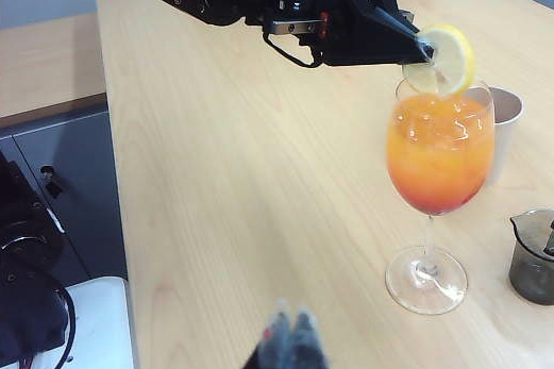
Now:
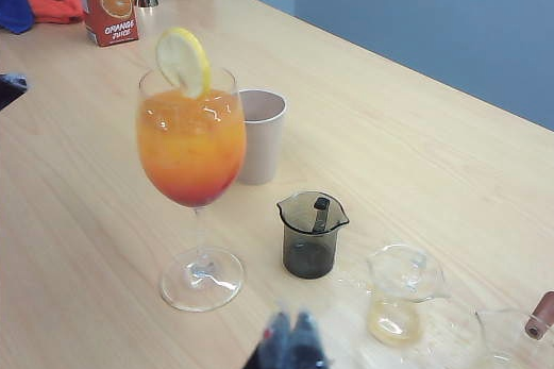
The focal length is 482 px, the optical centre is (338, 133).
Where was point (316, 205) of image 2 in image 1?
[553, 225]
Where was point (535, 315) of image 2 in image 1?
out of view
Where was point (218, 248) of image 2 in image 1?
[440, 249]
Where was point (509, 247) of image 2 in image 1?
out of view
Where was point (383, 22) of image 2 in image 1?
out of view
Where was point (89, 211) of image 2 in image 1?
[323, 191]
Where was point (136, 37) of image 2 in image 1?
hidden
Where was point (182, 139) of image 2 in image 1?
[432, 152]
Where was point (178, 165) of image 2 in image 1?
[424, 176]
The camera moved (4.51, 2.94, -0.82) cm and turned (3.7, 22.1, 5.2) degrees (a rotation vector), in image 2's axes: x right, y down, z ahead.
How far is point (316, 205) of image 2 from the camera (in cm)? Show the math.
In image 1: (553, 225)
Lens distortion: small
Corrected for the turn = (553, 225) rotated by (-3.7, -22.1, -5.2) degrees = (364, 238)
Disparity in x = 364 - 316 = 48 px
Pixels from centre = 364 - 338 = 26 px
Depth = (focal length * move right - pixels from centre * move ahead) / disparity = (482 * 4.51 - 26 * (-0.82)) / 48 = (2173.82 - (-21.32)) / 48 = 2195.14 / 48 = 45.7 cm
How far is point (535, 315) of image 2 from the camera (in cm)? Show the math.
In image 1: out of view, so can't triangulate
Estimated depth: about 39.2 cm
